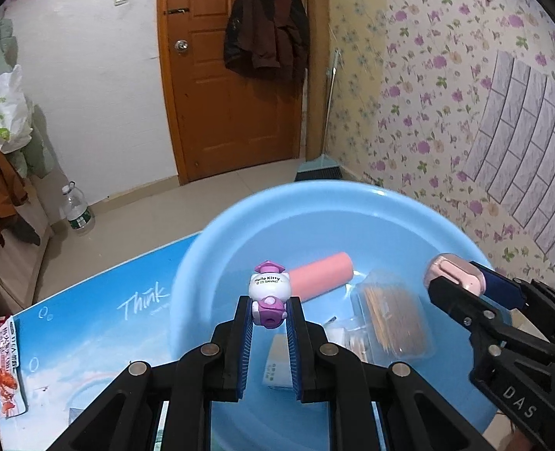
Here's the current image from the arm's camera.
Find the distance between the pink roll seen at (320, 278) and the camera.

Estimated at 8.7 inches.

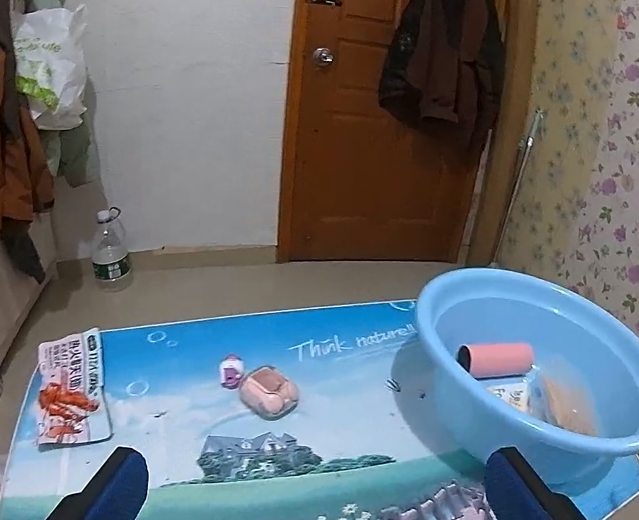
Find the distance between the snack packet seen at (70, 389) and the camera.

Estimated at 12.2 inches.

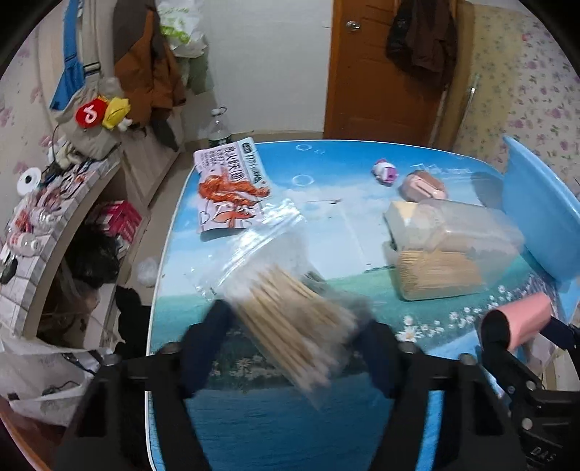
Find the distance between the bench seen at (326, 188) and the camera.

Estimated at 8.0 inches.

